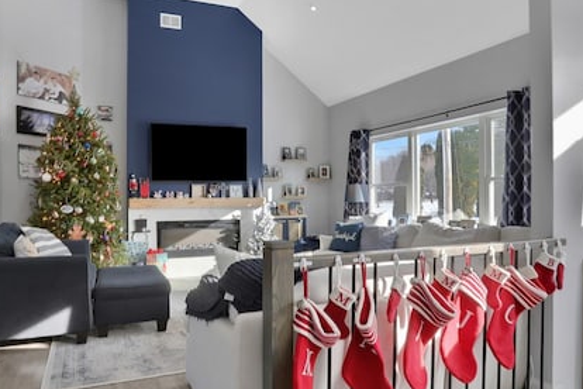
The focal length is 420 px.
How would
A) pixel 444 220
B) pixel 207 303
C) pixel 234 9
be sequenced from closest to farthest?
pixel 207 303, pixel 444 220, pixel 234 9

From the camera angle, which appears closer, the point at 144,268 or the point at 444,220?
the point at 144,268

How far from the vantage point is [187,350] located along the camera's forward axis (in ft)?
8.18

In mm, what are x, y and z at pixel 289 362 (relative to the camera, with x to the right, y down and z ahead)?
(-13, 644, 1603)

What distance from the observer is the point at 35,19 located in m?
4.99

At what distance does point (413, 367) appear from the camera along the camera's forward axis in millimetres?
1851

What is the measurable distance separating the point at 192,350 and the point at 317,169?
5206 mm

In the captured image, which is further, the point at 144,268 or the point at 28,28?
the point at 28,28

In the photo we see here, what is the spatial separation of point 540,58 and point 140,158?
4.87 metres

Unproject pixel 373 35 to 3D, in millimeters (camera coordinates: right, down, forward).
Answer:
(999, -1961, 5419)

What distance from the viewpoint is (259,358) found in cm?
174

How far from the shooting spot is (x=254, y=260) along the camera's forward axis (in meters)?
1.96

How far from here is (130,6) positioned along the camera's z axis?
5.76 m

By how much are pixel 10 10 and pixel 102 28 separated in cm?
127

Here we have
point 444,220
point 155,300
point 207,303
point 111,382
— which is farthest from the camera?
point 444,220

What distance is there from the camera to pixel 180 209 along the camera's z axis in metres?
6.01

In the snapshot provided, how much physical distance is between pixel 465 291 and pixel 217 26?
18.5ft

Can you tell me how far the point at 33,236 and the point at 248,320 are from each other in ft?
8.87

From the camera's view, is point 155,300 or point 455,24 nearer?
point 155,300

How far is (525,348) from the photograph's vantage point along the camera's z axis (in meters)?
2.49

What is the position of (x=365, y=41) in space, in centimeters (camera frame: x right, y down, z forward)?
(92, -195, 559)

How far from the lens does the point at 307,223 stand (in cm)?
721

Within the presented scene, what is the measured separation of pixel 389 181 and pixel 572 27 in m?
4.10
